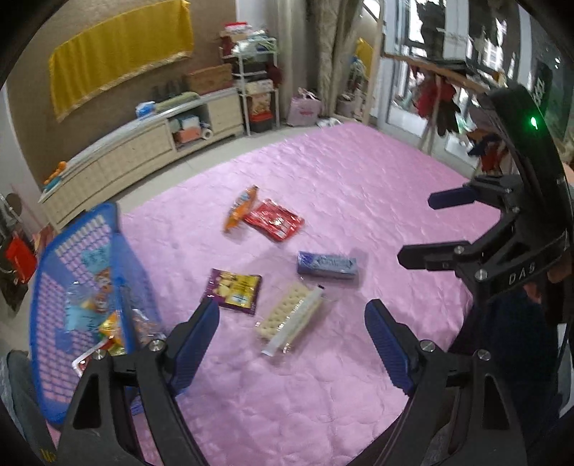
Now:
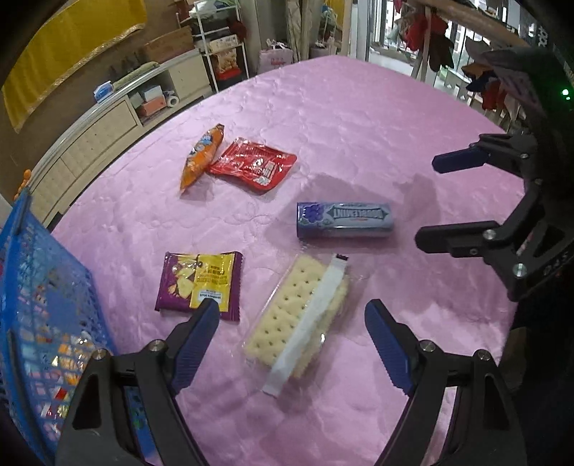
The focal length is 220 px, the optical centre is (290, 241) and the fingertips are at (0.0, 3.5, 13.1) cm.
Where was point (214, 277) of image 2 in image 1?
[243, 288]
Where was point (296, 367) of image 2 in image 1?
[284, 342]
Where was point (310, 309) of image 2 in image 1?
[296, 311]
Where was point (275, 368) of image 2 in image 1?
[271, 341]
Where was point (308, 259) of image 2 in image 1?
[300, 285]
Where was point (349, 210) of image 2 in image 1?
[329, 260]
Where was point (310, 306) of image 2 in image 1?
[296, 309]
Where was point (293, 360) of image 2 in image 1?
[282, 338]
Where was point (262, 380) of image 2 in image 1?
[263, 348]
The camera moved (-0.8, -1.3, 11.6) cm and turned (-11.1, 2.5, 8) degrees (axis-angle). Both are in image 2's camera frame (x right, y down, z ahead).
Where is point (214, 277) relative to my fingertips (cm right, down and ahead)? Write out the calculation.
Same point in image 1: (243, 288)
Lens distortion: small
Without the rotation = (243, 288) rotated by (11.1, -2.5, -8) degrees = (238, 252)
Shift in y = 252 − 277 = -25 px
Pixels from centre = 252 − 241 = 11 px
Depth = (focal length × move down − pixels from centre × move ahead) ÷ shift = (220 × (-1.3) − 11 × 11.6) ÷ (-25) = (-286 − 127.6) ÷ (-25) = -413.6 ÷ (-25) = 16.5 cm
Right of the camera ≈ -6.0 cm
Down from the camera ≈ 2.9 cm
From the fingertips = (right, down, depth) − fingertips = (-6.0, 2.9, 16.5) − (0.0, 3.5, 13.1) = (-6.0, -0.6, 3.4) cm
If I closed now, would that point be between the fingertips? no
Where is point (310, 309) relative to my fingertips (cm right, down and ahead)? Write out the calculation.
Same point in image 1: (296, 311)
Lens distortion: small
Without the rotation = (296, 311) rotated by (11.1, -2.5, -8) degrees = (293, 266)
Shift in y = 266 − 309 = -43 px
Pixels from centre = 266 − 241 = 25 px
Depth = (focal length × move down − pixels from centre × move ahead) ÷ shift = (220 × (-1.3) − 25 × 11.6) ÷ (-43) = (-286 − 290) ÷ (-43) = -576 ÷ (-43) = 13.4 cm
Right of the camera ≈ 1.3 cm
Down from the camera ≈ 4.3 cm
From the fingertips = (right, down, depth) − fingertips = (1.3, 4.3, 13.4) − (0.0, 3.5, 13.1) = (1.3, 0.8, 0.3) cm
If I closed now, would that point be between the fingertips? yes
